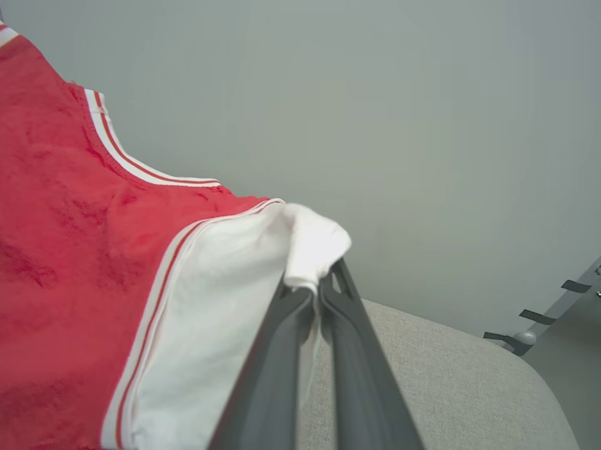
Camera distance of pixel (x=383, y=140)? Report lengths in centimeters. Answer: Its depth is about 49.7 centimeters.
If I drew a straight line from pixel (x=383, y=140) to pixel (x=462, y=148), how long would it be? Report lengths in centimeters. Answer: They're about 12.1 centimeters apart.
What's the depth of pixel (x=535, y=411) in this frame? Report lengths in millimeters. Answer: Estimated at 343 millimeters.
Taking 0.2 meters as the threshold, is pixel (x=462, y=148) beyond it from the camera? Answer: Yes
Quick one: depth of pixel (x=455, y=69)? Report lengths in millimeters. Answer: I'd estimate 416 millimeters.
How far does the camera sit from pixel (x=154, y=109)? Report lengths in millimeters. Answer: Maybe 583 millimeters.
